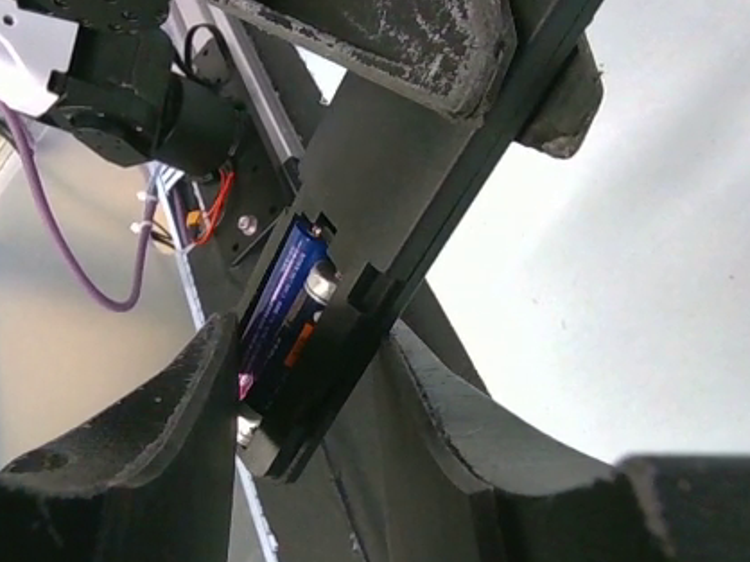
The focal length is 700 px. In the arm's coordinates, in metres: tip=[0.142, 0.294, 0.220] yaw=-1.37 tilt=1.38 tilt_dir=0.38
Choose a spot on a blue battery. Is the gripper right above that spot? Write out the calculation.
Blue battery: at (304, 248)
Where the gripper would land: (641, 434)
Error right in the image ≈ 0.014 m, ignoring height (the point only appears left of the landing spot because of the viewpoint)
Error up in the image ≈ 0.008 m
Image right, in the arm's axes = (cos(yaw), sin(yaw)) = (cos(-1.37), sin(-1.37)) = (0.199, -0.980)
Image up, in the arm's axes = (-sin(yaw), cos(yaw)) = (0.980, 0.199)
Move = error right * image right + error up * image up = 0.014 * (0.199, -0.980) + 0.008 * (0.980, 0.199) = (0.011, -0.012) m
New position = tip + move = (0.142, 0.294) + (0.011, -0.012) = (0.153, 0.282) m
Distance to move = sqrt(0.011^2 + (-0.012)^2) = 0.016 m
Lined up (within 0.02 m)? 0.016 < 0.02, so yes
